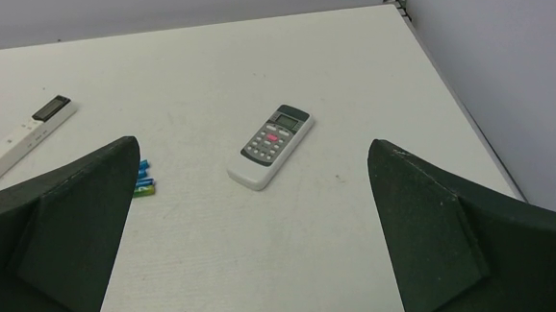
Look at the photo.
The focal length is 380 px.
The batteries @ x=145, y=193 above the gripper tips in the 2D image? No.
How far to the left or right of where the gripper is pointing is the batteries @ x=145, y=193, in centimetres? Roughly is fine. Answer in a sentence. The lateral move that lines the hand up with the batteries @ x=145, y=193 is 13 centimetres to the left.
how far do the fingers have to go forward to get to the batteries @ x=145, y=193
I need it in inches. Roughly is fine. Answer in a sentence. In the gripper's forward direction, the gap from the tips to the batteries @ x=145, y=193 measures 5 inches.
